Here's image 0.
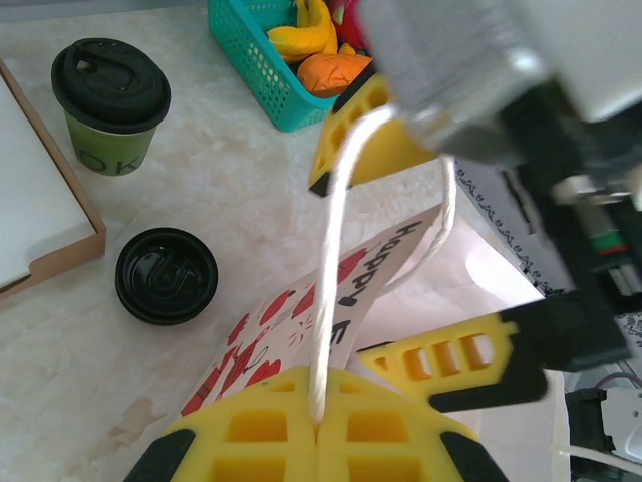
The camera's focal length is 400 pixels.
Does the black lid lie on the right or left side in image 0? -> Left.
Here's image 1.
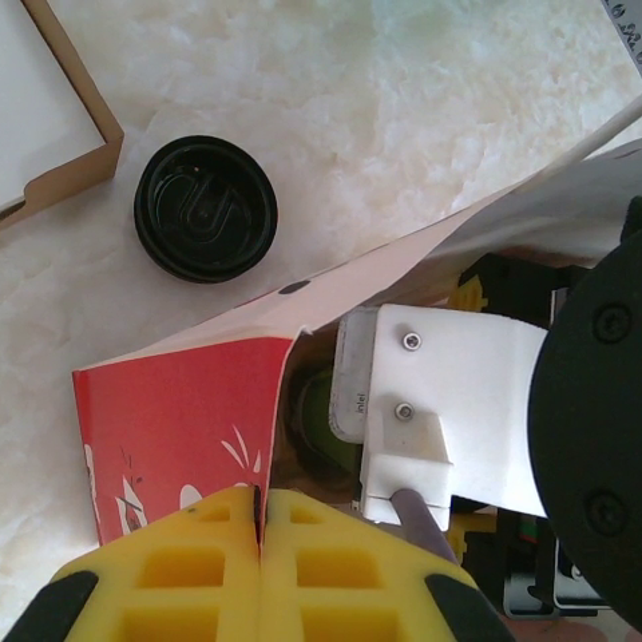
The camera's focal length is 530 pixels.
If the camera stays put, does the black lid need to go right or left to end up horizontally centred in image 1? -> Right.
